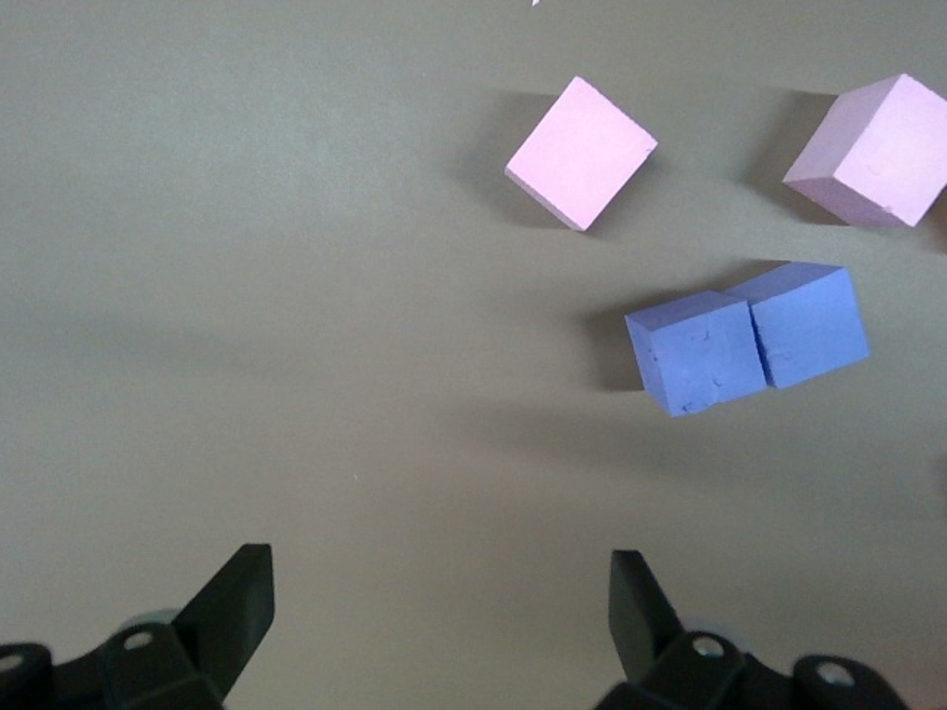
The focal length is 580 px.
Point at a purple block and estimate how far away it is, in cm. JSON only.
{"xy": [696, 343], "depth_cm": 35.1}
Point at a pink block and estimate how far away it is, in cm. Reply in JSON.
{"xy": [583, 151], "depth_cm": 32.5}
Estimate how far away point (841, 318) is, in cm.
34.7
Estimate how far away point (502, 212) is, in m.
0.39
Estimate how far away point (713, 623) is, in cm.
46.6
